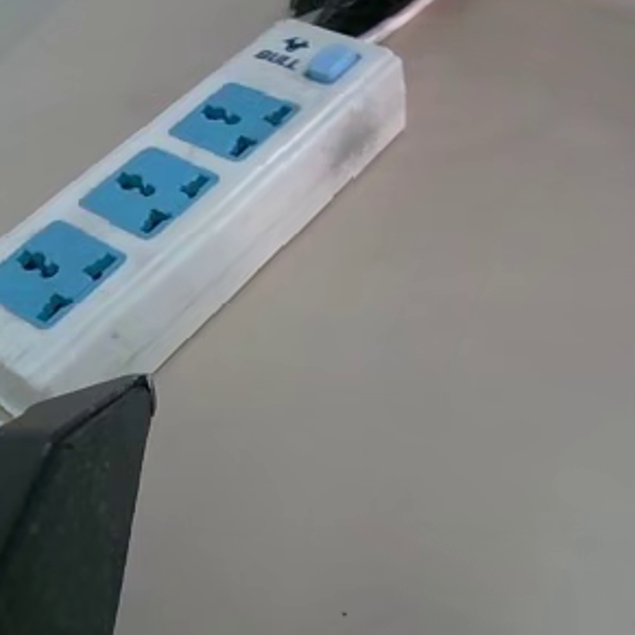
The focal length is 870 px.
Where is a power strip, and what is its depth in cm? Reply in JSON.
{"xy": [103, 282], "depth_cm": 25.2}
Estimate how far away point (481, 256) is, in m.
0.285
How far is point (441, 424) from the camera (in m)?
0.246
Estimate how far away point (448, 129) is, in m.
0.328
